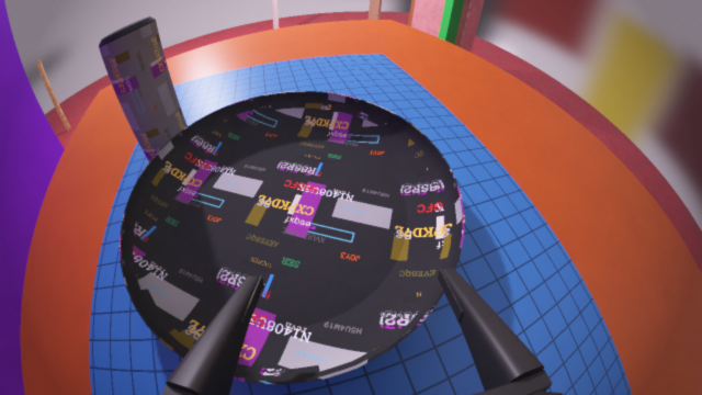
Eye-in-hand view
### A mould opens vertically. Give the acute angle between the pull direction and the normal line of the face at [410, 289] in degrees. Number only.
29

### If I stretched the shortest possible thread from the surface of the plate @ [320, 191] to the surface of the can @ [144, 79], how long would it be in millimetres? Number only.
10

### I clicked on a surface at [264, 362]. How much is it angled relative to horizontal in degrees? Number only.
35

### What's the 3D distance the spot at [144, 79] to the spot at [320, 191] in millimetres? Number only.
170

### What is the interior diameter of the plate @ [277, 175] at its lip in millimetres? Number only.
231

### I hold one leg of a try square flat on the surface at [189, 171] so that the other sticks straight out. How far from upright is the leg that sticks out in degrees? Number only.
22

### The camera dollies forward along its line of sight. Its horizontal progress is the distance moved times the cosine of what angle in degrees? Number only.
50

